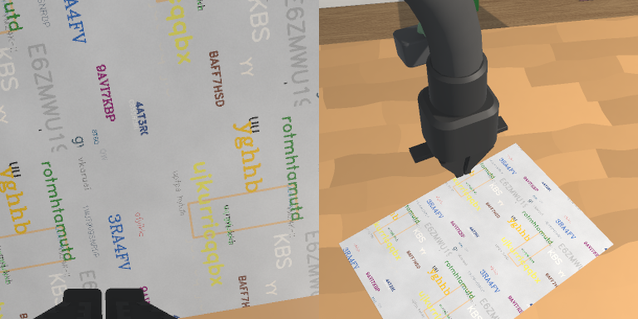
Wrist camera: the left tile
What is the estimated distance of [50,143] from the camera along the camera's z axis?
271mm

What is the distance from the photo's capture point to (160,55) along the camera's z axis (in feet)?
0.868

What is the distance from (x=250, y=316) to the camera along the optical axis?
1.031 ft

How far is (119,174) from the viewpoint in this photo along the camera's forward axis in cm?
28.0

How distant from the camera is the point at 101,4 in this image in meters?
0.254

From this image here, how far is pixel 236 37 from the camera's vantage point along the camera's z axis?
0.267 m
